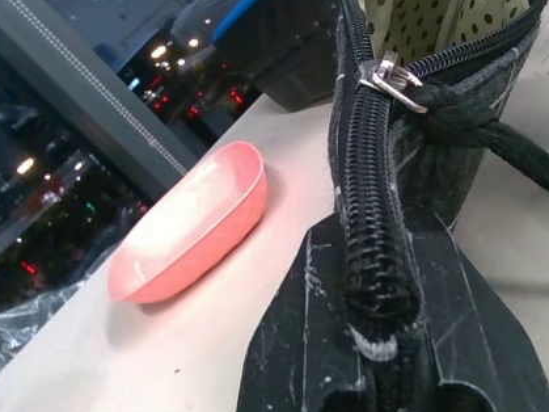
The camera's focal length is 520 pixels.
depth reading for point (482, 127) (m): 0.101
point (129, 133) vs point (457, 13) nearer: point (457, 13)
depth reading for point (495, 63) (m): 0.108
